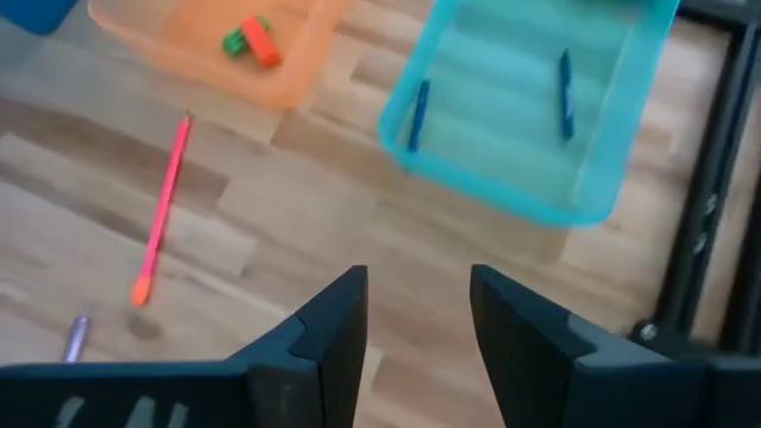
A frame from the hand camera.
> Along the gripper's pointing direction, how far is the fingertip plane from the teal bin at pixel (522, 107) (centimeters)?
29 centimeters.
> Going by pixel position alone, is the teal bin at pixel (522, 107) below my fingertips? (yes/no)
No.
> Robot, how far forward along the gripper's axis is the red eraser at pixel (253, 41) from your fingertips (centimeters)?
31 centimeters.
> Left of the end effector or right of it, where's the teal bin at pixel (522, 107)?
Right.
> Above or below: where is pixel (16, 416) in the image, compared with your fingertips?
Below.
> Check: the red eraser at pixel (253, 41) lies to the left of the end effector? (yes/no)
Yes.
